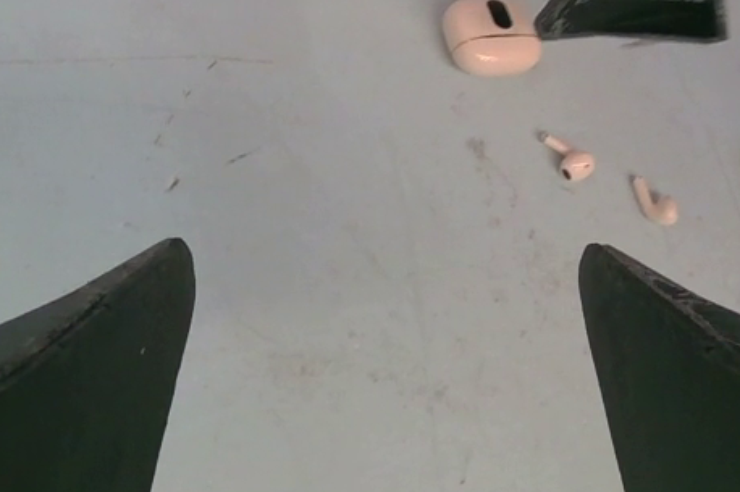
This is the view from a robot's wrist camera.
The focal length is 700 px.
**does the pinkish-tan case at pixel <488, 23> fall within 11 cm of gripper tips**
no

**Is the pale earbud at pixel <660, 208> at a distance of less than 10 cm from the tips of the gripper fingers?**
no

